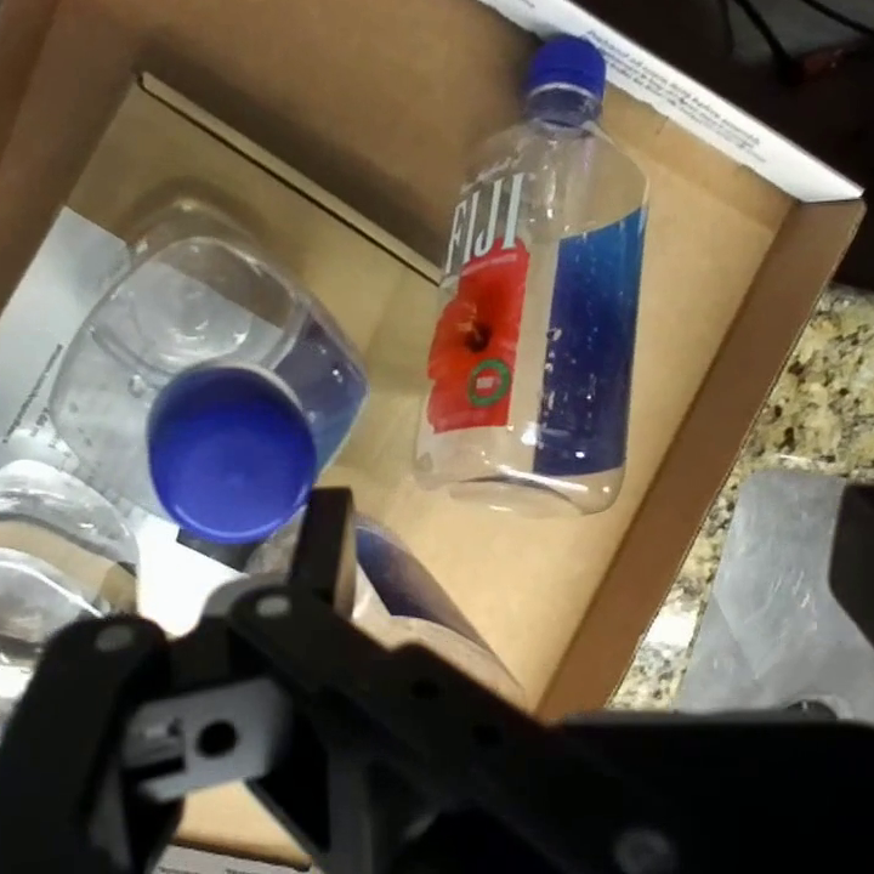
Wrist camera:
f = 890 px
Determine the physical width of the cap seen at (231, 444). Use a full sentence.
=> The cap seen at (231, 444) has a width of 3.0 cm.
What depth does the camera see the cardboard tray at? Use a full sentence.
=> The cardboard tray has a depth from the camera of 34.3 cm.
